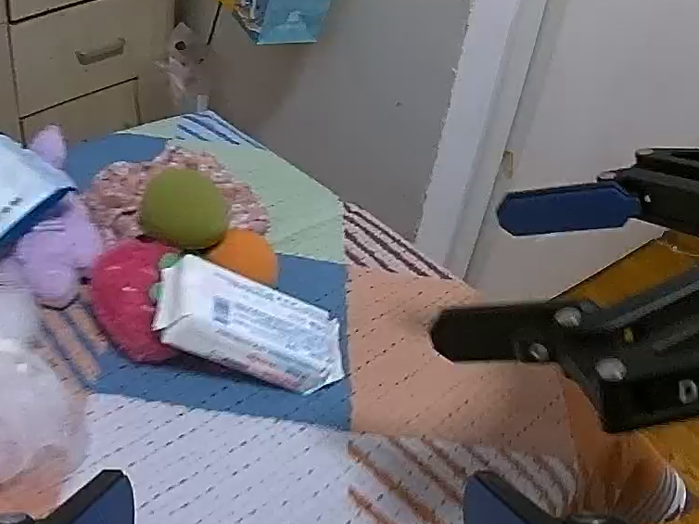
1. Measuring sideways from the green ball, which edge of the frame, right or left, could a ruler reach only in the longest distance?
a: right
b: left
a
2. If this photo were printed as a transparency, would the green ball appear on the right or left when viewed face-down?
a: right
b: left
a
